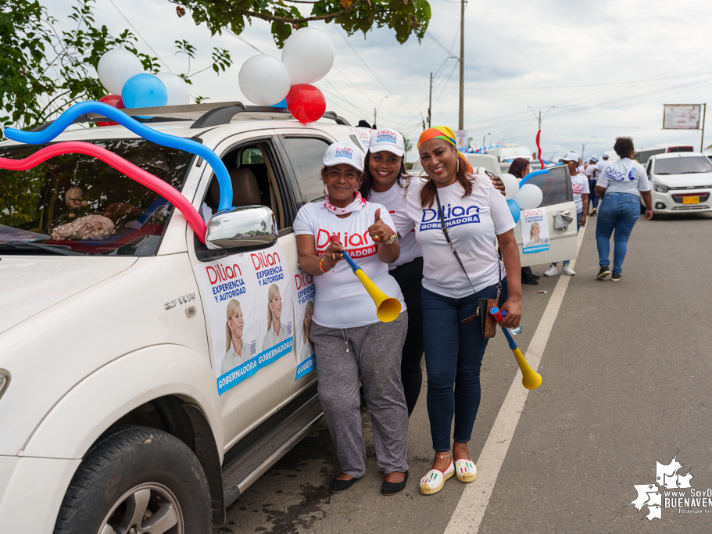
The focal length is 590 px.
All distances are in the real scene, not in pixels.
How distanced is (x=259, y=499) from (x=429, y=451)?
1.15 m

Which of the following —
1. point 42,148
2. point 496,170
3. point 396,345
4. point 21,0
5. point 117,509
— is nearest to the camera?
point 117,509

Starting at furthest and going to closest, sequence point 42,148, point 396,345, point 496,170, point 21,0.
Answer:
point 496,170, point 21,0, point 396,345, point 42,148

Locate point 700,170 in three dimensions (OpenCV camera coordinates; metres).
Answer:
(9.55, -2.69, 16.15)

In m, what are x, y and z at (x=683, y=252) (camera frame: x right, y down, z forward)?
(5.92, -0.26, 10.54)

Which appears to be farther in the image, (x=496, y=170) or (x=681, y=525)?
(x=496, y=170)

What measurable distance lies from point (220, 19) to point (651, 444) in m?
4.88

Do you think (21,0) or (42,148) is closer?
(42,148)

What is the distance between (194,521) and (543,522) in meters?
1.75

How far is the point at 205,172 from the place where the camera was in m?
2.70

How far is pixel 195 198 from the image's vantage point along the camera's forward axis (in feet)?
8.51

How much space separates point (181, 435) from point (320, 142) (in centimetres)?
222

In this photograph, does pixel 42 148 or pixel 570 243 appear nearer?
pixel 42 148

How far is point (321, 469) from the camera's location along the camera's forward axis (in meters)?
3.68

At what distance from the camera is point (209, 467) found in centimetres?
249

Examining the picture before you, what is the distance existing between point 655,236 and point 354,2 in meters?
10.3

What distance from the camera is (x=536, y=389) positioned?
4.77 m

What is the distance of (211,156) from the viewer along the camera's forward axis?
2.59m

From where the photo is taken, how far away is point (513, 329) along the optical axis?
3.35m

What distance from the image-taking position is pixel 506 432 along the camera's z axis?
4010 mm

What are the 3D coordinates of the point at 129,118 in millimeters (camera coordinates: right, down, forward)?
(-951, -623, 2478)

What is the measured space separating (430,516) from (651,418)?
1.93m

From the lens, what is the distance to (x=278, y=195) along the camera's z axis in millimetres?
3425
